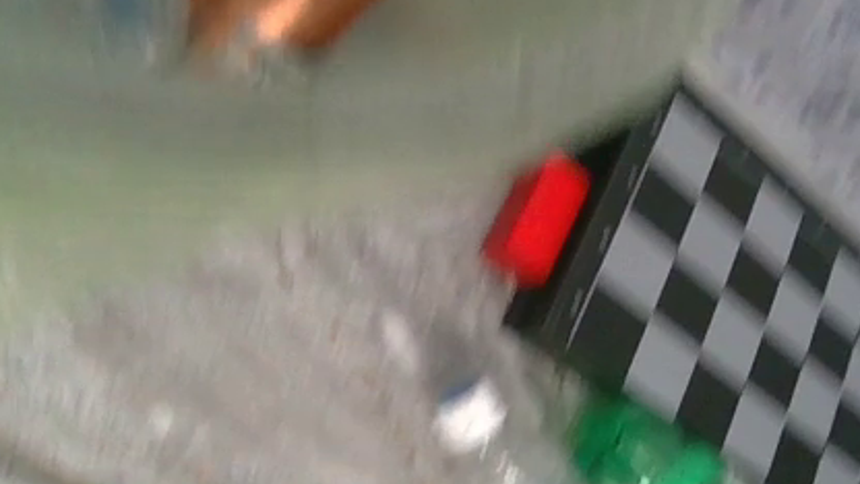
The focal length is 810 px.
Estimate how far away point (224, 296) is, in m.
0.359
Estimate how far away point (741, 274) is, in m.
0.477
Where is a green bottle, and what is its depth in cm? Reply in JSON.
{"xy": [648, 474], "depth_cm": 40.9}
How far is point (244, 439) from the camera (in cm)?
35.7
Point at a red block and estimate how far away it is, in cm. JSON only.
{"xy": [546, 197], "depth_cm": 41.9}
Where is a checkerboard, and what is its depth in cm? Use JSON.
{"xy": [708, 294], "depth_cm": 46.2}
